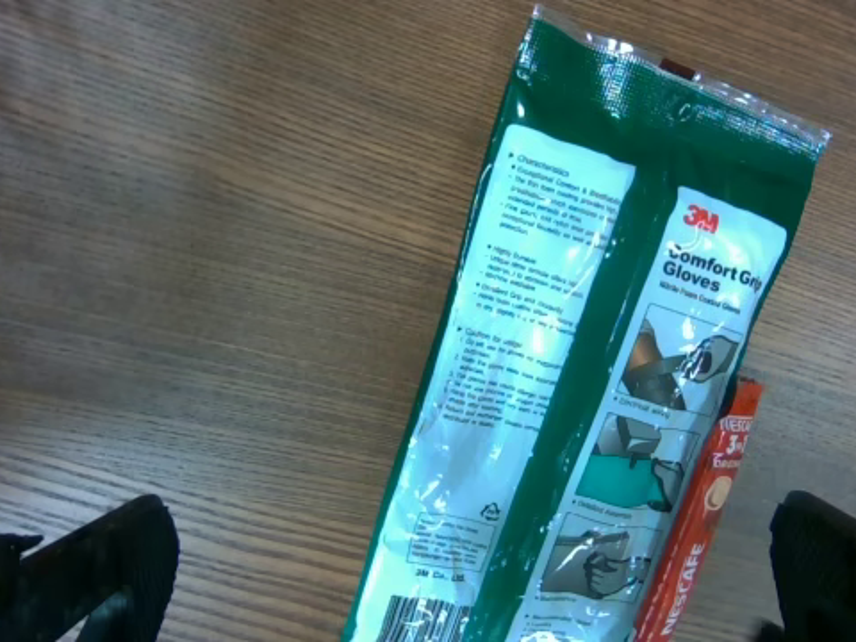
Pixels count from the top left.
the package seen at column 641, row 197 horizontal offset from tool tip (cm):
right: 6
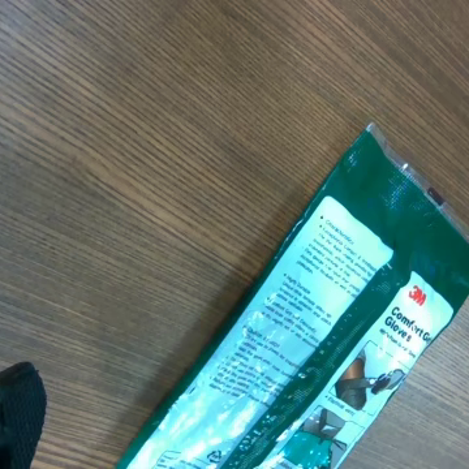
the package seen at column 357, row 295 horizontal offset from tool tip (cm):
right: 5
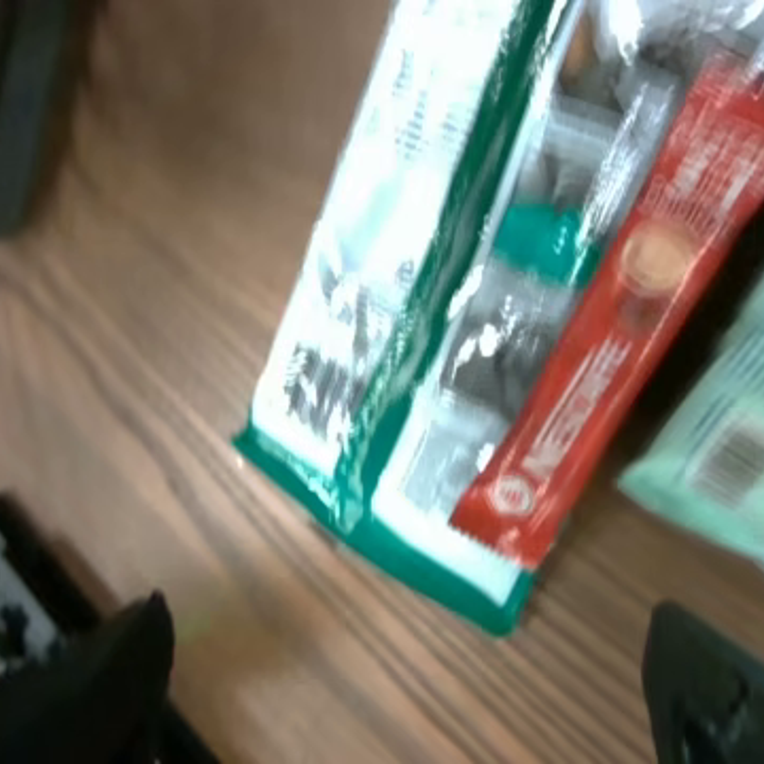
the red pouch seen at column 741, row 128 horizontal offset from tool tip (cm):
right: 8
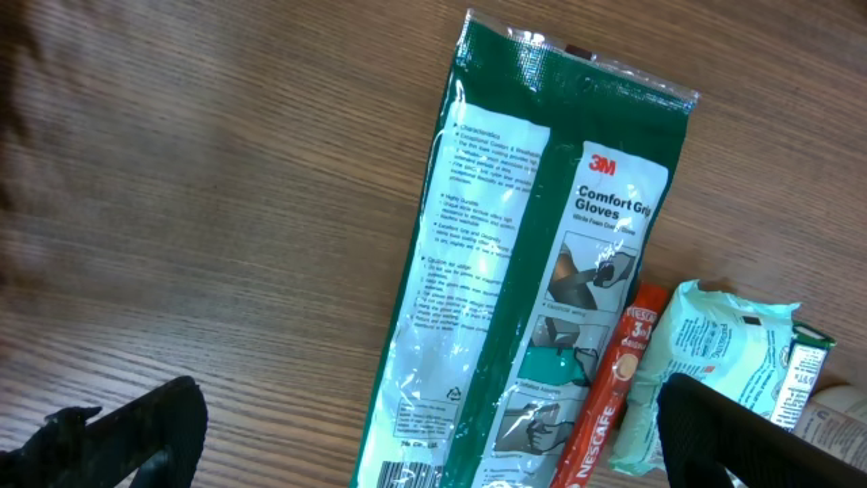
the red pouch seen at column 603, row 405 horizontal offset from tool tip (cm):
right: 10
